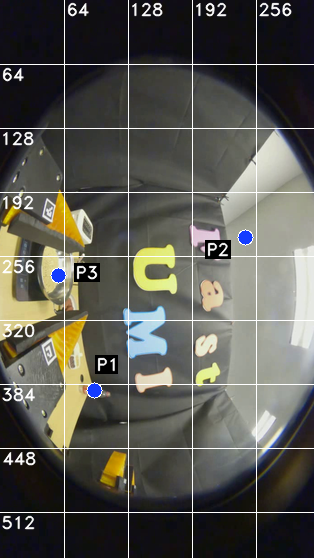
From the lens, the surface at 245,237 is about 2034 millimeters away.
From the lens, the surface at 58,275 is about 513 millimeters away.
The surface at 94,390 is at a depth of 623 millimeters.
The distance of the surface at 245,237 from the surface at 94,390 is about 2981 millimeters.
